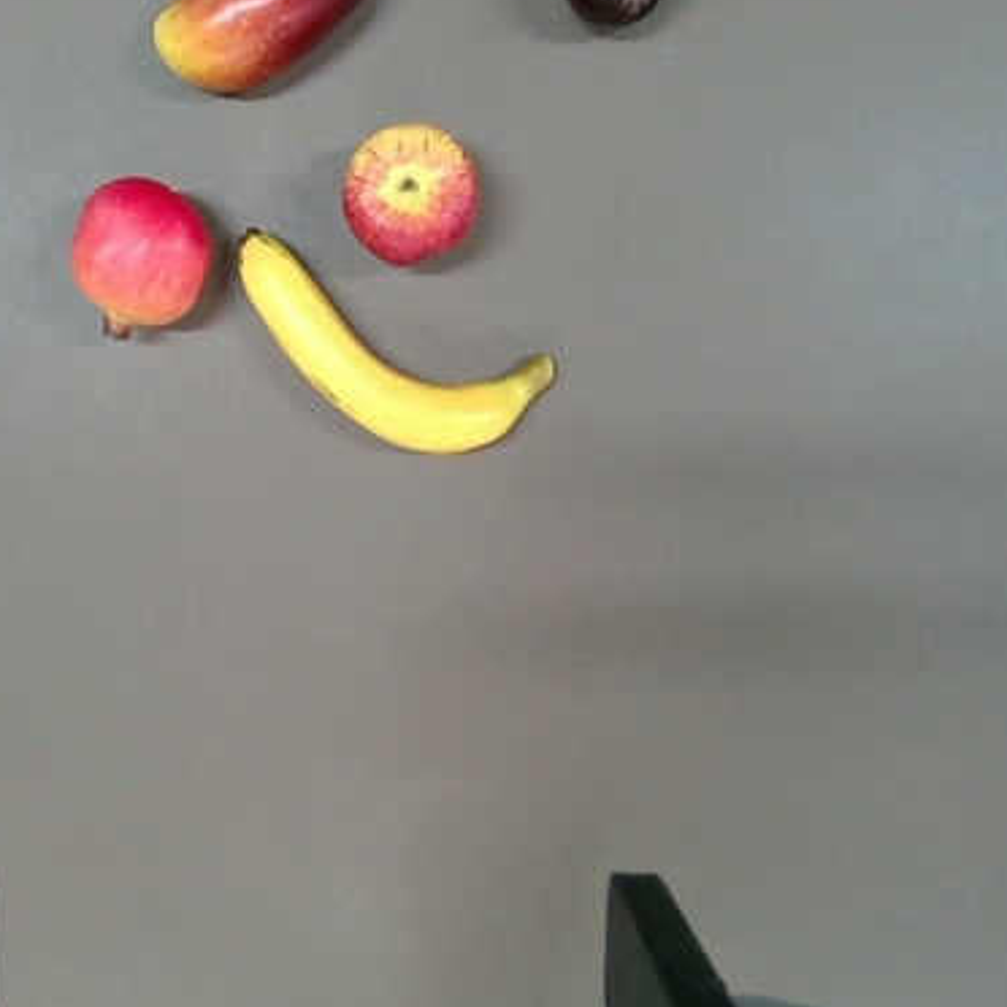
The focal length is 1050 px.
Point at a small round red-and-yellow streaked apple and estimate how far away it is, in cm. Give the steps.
Location: (412, 182)
Edges: (411, 125), (411, 263)
Span in pixels = 263 - 125 = 138 px
Physical span ≈ 7.0 cm
Depth = focal length * physical span / span in pixels = 1050 * 7.0 / 138 = 53.3 cm
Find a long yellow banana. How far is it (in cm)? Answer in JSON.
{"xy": [412, 412], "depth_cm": 59.3}
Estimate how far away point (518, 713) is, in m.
0.66
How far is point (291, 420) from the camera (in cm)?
63.5
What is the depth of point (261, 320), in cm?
62.5
